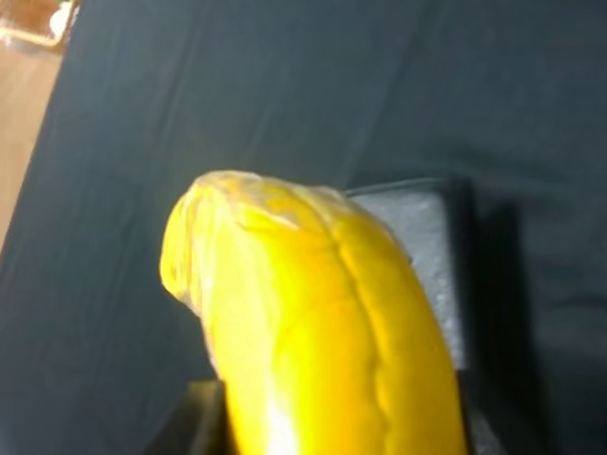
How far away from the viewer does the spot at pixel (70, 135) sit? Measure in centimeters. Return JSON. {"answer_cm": 66.3}
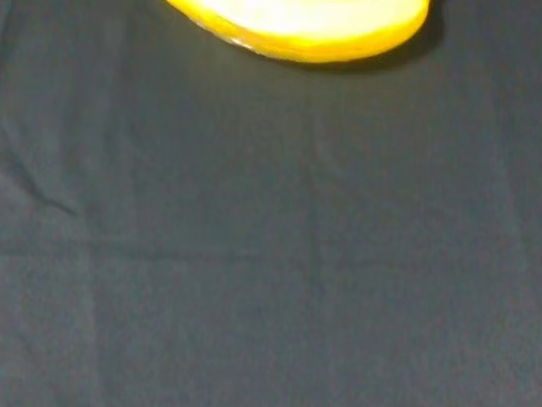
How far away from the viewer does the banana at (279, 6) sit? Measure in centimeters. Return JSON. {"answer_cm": 42.4}
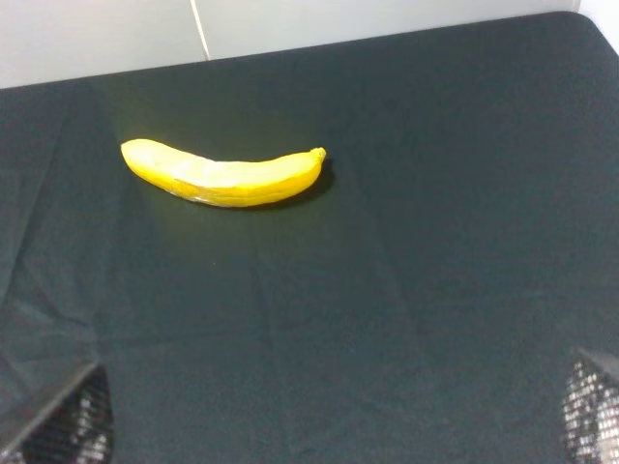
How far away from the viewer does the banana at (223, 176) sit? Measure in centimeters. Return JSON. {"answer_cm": 49.2}
